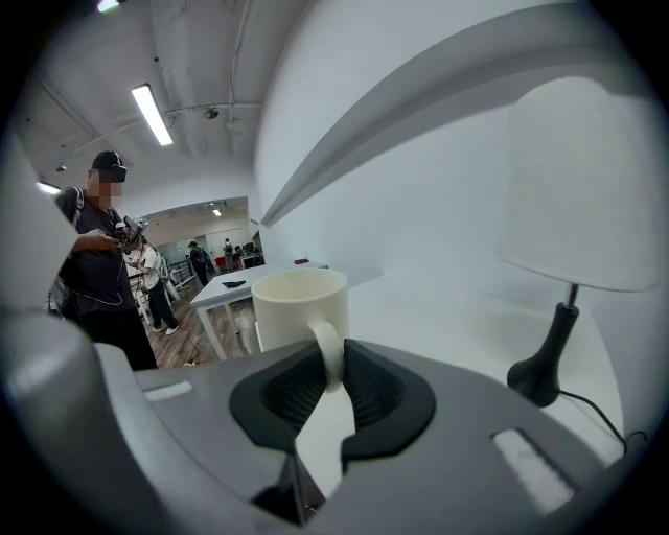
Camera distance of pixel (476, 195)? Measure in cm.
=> Somewhere near 34.6 cm.
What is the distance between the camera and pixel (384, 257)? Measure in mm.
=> Roughly 725 mm.
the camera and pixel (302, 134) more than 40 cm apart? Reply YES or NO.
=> YES.
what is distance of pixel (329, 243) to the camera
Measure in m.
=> Depth: 1.132 m.
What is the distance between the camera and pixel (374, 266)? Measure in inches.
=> Its depth is about 31.3 in.
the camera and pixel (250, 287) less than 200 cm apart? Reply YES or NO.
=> YES.
